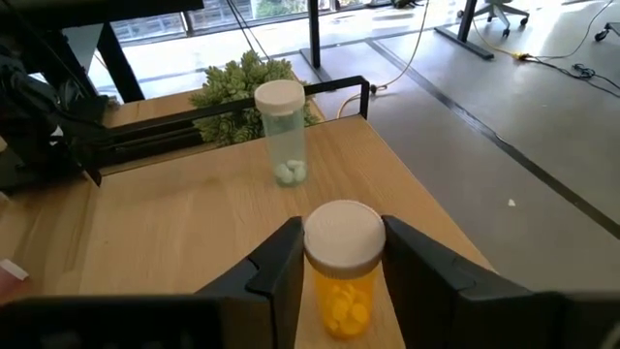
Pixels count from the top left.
Direction to move the gripper sideways, toward the white cap at pixel <278, 95>: left.
In image terms, the vertical direction the yellow-orange bottle must move to reach the white cap at pixel <278, 95> is up.
To line up with the plant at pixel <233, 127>, the gripper should sidestep left.
Vertical direction in the photo, the plant to the yellow-orange bottle: down.
In this photo, the way the plant must go, left or right, to reach the yellow-orange bottle is right.
Camera depth of the white cap at pixel <278, 95> relative to the plant: closer.
Pushing the plant to the yellow-orange bottle moves it, in depth from the camera, closer
